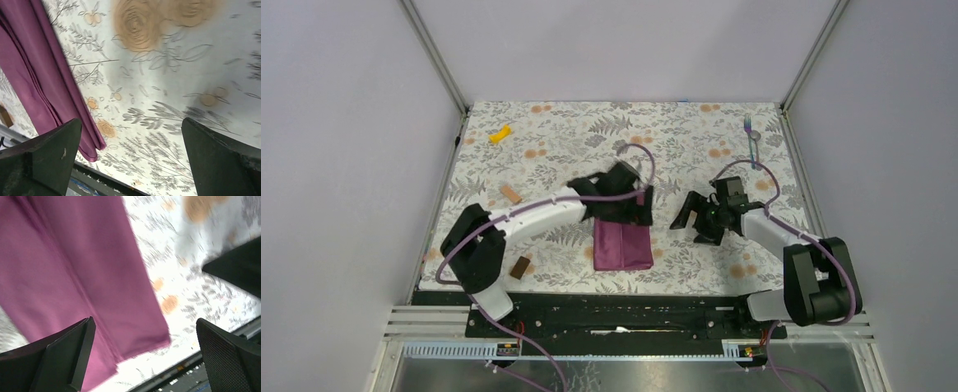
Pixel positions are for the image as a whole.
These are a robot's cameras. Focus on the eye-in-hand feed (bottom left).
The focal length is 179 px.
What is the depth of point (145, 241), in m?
0.225
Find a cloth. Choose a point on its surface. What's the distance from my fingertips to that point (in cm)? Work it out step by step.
Where the fingertips would meet: at (144, 319), depth: about 14.9 cm
Cloth: at (74, 270), depth: about 20.4 cm
Forward = object depth - fingertip depth = 20.4 - 14.9 = 5.5 cm
Right of the fingertips: about -8.1 cm
Down from the fingertips: about -5.0 cm
Straight-line distance = sqrt(forward^2 + right^2 + down^2) = sqrt(5.5^2 + (-8.1)^2 + (-5.0)^2) = 11.0 cm
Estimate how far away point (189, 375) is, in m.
0.335
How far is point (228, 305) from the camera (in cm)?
31.6
